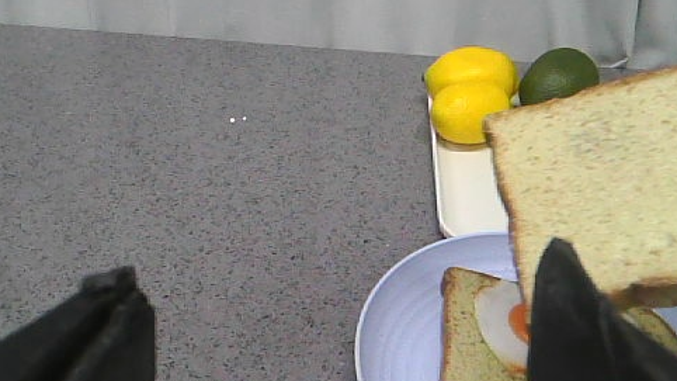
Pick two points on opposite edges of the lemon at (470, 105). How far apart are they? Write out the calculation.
True size ≈ 5.5 cm
Edges: (470, 82), (470, 144)
Size in pixels = 144 − 82 = 62 px
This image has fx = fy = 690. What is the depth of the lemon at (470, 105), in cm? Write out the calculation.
Depth = focal length × true size ÷ size in pixels = 690 × 5.5 ÷ 62 = 61.2 cm
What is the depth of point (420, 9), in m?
0.77
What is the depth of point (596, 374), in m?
0.09
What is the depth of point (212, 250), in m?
0.49
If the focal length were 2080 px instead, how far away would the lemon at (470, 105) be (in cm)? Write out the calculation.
Depth = focal length × true size ÷ size in pixels = 2080 × 5.5 ÷ 62 = 184.5 cm
